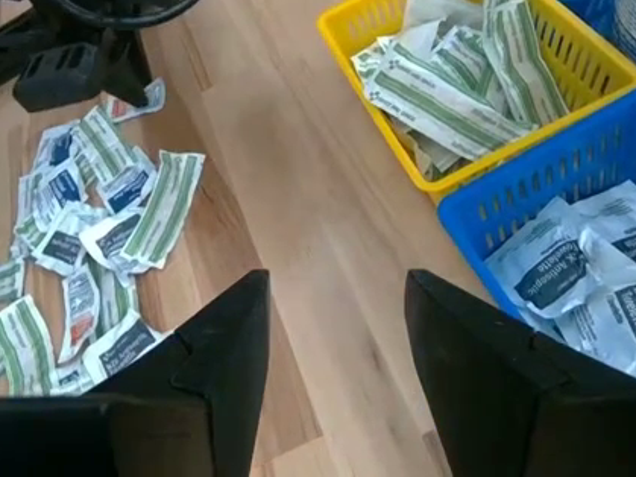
**A tool is carried from the green-and-white strip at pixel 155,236 straight over to the white printed packet at pixel 547,265. Does it head left or right in the picture?**
Right.

**Suppose a fan blew on the green-and-white strip from the side that faces away from the centre of the picture. Which way would it get pushed, left or right?**
Right.

**If you stood in front of the camera looking at it, would the white printed packet at pixel 547,265 be on your right?**
No.

